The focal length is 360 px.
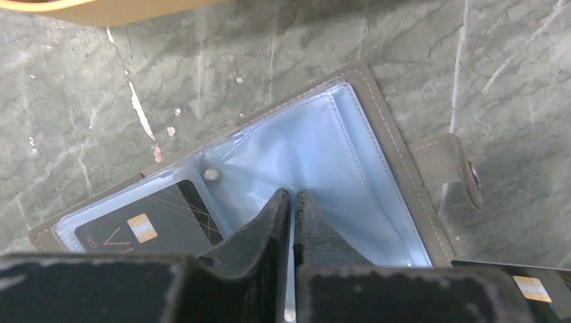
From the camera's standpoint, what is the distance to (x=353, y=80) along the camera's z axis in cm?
14.6

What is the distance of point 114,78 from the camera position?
15.0 centimetres

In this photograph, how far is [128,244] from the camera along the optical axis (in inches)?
5.87

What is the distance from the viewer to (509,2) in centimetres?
13.7

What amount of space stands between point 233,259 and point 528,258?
0.150 meters

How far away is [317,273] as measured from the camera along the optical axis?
0.111 ft

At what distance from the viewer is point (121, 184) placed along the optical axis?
0.524 feet

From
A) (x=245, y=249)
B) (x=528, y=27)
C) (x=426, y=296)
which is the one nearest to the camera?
(x=426, y=296)

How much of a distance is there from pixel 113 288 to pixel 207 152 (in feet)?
0.402

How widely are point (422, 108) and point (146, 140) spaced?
117 mm

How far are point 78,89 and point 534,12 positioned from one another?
189 millimetres

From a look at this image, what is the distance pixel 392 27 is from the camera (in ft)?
0.462

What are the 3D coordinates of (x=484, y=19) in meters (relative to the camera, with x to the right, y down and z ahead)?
(0.080, -0.057, 0.138)

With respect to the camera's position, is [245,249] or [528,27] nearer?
[245,249]

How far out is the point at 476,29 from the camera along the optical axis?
0.139m

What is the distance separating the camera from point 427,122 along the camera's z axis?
14.8 cm

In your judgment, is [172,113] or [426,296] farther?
[172,113]

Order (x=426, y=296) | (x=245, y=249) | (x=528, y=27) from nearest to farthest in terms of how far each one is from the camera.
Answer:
(x=426, y=296) < (x=245, y=249) < (x=528, y=27)

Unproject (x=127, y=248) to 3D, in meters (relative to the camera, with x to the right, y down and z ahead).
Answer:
(-0.063, 0.035, 0.150)

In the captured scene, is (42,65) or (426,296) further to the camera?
(42,65)

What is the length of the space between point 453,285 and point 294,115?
121mm

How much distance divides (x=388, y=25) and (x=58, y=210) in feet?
0.531

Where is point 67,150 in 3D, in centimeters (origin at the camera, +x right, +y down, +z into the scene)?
(-9.2, -0.5, 15.8)
